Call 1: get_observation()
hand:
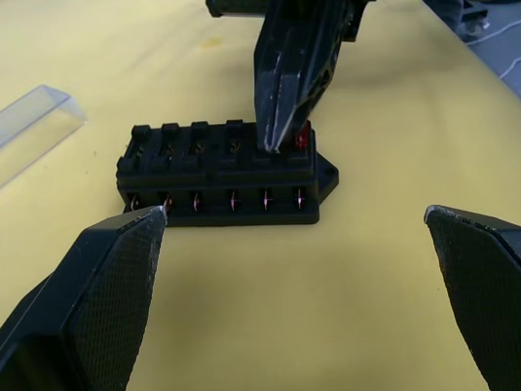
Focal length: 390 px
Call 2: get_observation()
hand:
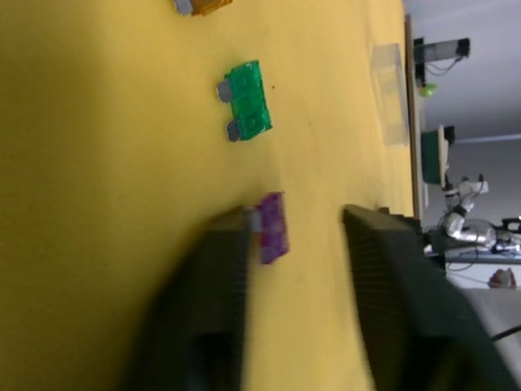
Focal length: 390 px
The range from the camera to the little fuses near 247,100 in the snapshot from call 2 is 10.0 cm.
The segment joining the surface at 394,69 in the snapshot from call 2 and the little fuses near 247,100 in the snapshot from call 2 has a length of 23.8 cm.
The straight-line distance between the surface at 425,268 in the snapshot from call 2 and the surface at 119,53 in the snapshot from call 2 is 6.5 cm.
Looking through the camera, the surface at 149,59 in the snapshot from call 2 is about 7.0 cm away.
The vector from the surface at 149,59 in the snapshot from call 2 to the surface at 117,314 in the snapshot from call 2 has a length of 4.5 cm.
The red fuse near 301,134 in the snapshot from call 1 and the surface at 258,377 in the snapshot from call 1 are 8.9 cm apart.
